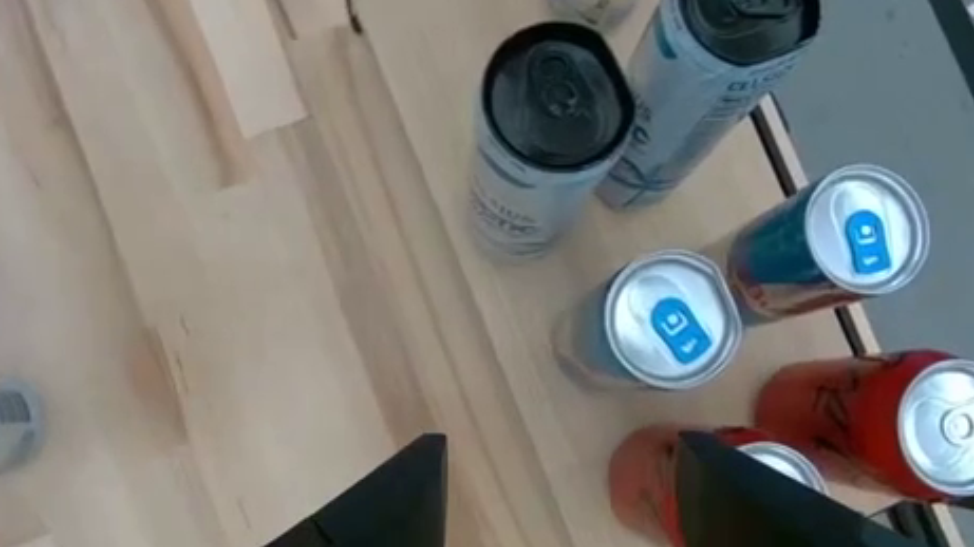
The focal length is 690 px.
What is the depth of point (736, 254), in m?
0.324
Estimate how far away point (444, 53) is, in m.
0.399
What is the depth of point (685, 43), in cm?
25.1
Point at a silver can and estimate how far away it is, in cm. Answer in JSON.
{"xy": [647, 336], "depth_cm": 25.7}
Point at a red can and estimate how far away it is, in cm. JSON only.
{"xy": [911, 412], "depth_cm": 27.5}
